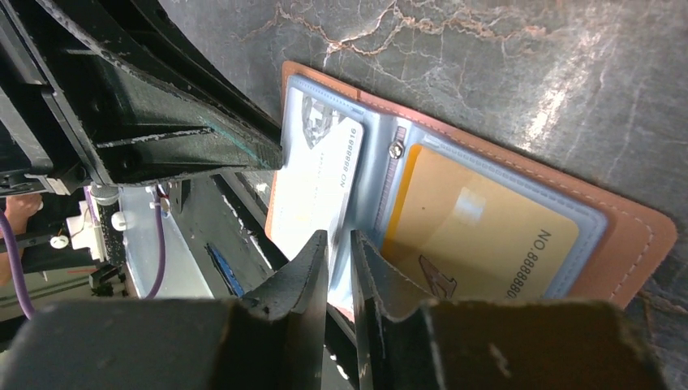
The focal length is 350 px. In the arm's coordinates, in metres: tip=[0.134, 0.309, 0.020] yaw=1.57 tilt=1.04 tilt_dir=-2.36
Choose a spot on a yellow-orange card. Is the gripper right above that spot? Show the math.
Yellow-orange card: pixel (479, 243)
Where the gripper would land: (359, 231)
Offset right in the image ≈ 0.060 m
Offset up in the image ≈ 0.012 m (as if seen from straight overhead; perspective puts the point's pixel below the landing spot)
Image right, in the arm's axes = (cos(yaw), sin(yaw)) = (cos(1.57), sin(1.57)) = (0.001, 1.000)
Image up, in the arm's axes = (-sin(yaw), cos(yaw)) = (-1.000, 0.001)
Move = offset right * image right + offset up * image up = 0.060 * (0.001, 1.000) + 0.012 * (-1.000, 0.001) = (-0.012, 0.060) m
Target = tip + move = (0.134, 0.309) + (-0.012, 0.060) = (0.122, 0.369) m
Length of the move = sqrt((-0.012)^2 + 0.060^2) = 0.061 m
Lined up (within 0.02 m)? 0.061 >= 0.02, so no
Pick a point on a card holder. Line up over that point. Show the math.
Card holder: pixel (638, 239)
Where the gripper would land: (359, 231)
Offset right in the image ≈ 0.096 m
Offset up in the image ≈ 0.023 m (as if seen from straight overhead; perspective puts the point's pixel below the landing spot)
Image right, in the arm's axes = (cos(yaw), sin(yaw)) = (cos(1.57), sin(1.57)) = (0.001, 1.000)
Image up, in the arm's axes = (-sin(yaw), cos(yaw)) = (-1.000, 0.001)
Move = offset right * image right + offset up * image up = 0.096 * (0.001, 1.000) + 0.023 * (-1.000, 0.001) = (-0.023, 0.096) m
Target = tip + move = (0.134, 0.309) + (-0.023, 0.096) = (0.111, 0.405) m
Length of the move = sqrt((-0.023)^2 + 0.096^2) = 0.099 m
Already lined up (within 0.02 m)? 0.099 >= 0.02, so no
